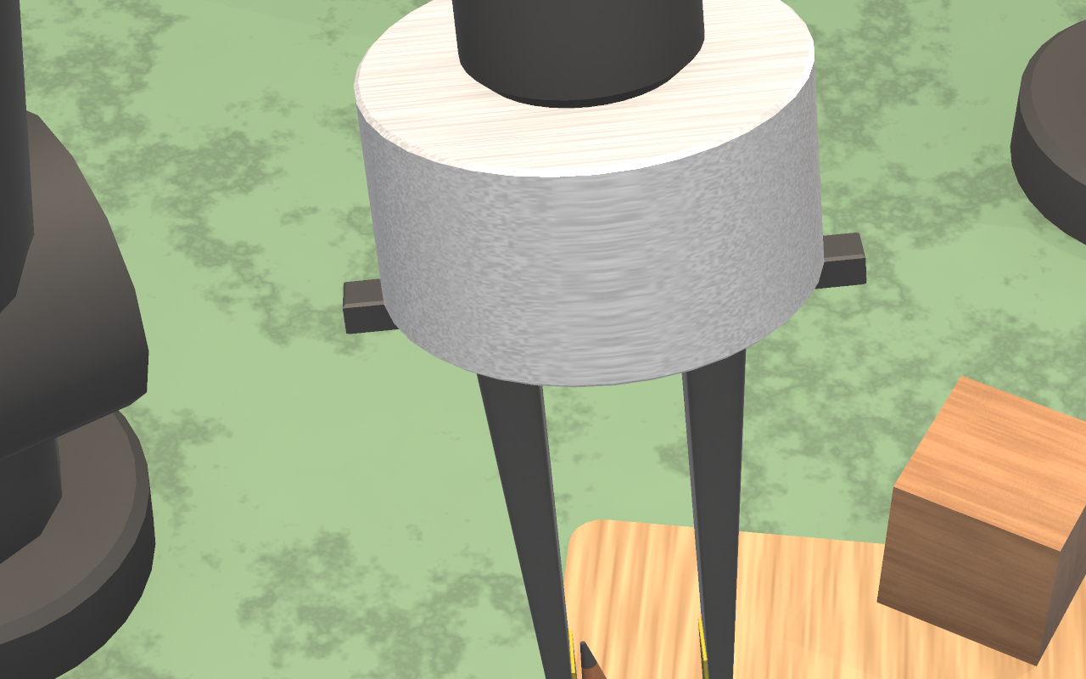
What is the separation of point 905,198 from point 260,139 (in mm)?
250

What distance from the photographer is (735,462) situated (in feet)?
1.718

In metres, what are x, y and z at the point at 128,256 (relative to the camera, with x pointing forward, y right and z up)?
(1.122, -0.154, 0.031)

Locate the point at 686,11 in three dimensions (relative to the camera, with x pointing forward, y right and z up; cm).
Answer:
(47.8, 2.3, 5.2)

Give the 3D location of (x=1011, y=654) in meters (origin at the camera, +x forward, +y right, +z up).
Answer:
(0.989, 0.154, -0.103)

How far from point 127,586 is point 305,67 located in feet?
0.951

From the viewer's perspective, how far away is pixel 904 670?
985 millimetres

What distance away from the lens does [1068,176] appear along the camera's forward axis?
3.664 feet

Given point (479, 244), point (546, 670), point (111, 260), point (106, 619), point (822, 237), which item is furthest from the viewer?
point (106, 619)

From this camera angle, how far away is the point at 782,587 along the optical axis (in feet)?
3.312

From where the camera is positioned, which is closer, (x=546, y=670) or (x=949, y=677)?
(x=546, y=670)

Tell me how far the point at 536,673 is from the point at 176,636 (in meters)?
0.119

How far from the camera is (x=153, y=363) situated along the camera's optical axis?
108.3 centimetres

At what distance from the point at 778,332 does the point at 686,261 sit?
629 millimetres

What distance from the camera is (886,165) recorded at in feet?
3.822

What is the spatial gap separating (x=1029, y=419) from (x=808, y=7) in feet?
0.982

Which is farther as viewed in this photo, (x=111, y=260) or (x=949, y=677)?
(x=949, y=677)

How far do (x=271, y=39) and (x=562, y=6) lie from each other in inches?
29.87

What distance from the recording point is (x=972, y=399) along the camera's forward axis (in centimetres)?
99.4

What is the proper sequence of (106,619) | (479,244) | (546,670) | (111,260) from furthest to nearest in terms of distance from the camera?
(106,619)
(111,260)
(546,670)
(479,244)

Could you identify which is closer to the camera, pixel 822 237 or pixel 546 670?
pixel 822 237

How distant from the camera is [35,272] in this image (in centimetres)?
90.2

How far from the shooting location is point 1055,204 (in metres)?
1.131
